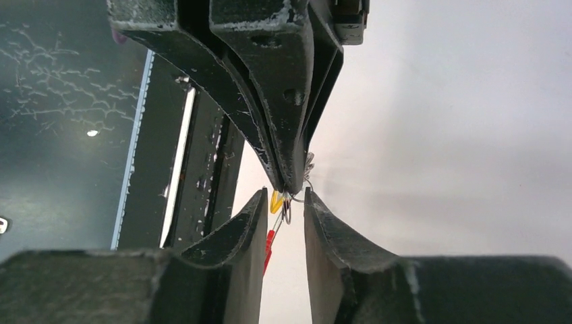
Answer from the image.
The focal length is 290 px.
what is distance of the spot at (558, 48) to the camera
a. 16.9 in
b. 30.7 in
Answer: a.
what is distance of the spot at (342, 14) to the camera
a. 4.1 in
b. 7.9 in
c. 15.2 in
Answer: a.
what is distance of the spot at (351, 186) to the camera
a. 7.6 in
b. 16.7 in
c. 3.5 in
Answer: b.
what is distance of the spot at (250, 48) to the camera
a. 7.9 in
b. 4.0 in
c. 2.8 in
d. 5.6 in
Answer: c.
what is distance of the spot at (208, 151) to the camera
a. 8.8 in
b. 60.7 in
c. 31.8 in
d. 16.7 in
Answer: d.
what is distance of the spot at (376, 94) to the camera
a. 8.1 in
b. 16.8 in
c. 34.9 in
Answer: b.
